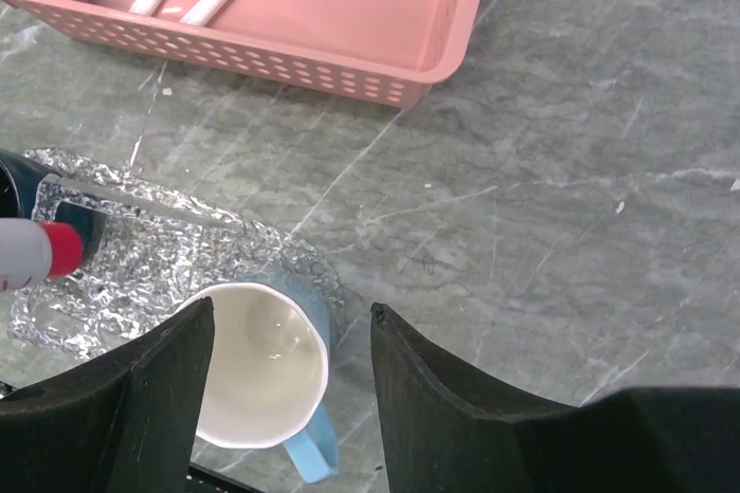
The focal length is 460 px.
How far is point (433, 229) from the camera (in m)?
0.322
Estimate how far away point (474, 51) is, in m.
0.317
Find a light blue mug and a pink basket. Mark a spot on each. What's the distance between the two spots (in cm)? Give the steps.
Light blue mug: pixel (269, 370), depth ≈ 32.3 cm
Pink basket: pixel (296, 32), depth ≈ 32.6 cm
Difference in the image plane ≈ 24.1 cm
Depth difference = 32.6 - 32.3 = 0.3 cm
Total distance = sqrt(difference in the image plane^2 + depth difference^2) = sqrt(24.1^2 + 0.3^2) = 24.1 cm
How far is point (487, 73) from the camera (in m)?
0.316
